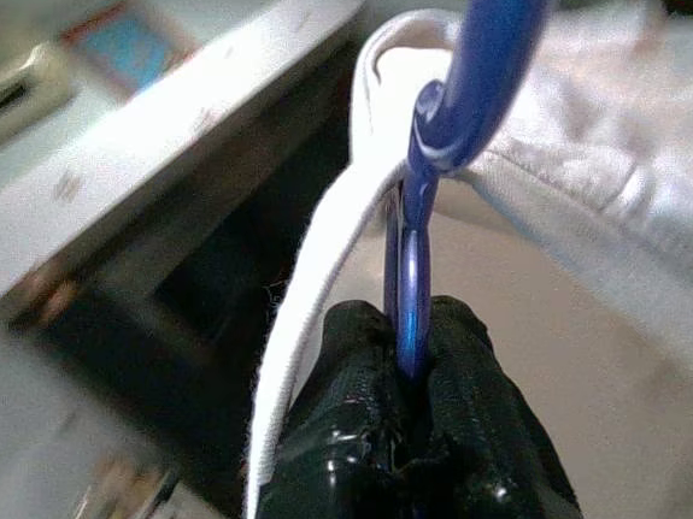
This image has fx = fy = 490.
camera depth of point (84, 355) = 89.5 centimeters.
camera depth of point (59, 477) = 85.1 centimeters.
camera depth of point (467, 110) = 6.7 centimeters.
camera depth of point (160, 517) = 81.1 centimeters.
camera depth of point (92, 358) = 90.0 centimeters.
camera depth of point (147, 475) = 85.6 centimeters.
